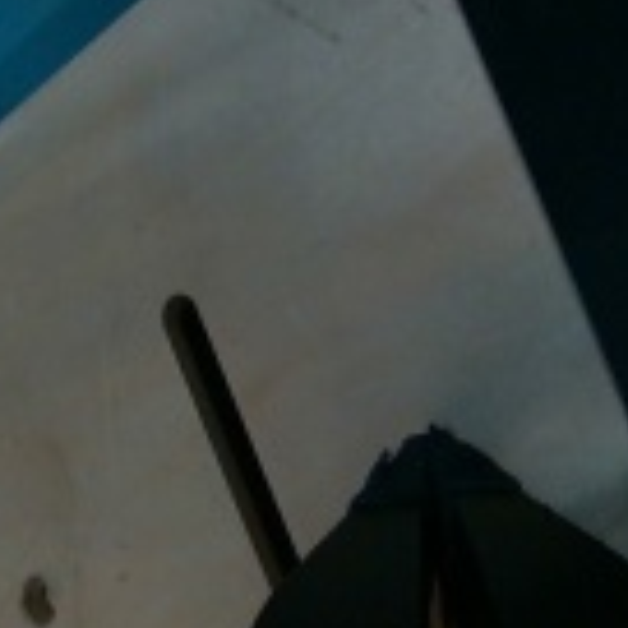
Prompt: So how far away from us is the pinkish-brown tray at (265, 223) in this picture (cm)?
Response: 14.6 centimeters from the camera.

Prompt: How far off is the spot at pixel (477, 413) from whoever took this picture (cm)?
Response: Depth: 13.8 centimeters.

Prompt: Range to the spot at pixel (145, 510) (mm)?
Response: Roughly 151 millimeters.

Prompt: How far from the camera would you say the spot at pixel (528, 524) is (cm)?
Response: Close to 10.1 centimeters.

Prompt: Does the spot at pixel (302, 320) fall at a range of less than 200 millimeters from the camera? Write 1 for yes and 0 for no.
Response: 1

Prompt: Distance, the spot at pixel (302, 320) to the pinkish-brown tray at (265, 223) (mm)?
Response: Roughly 16 millimeters.

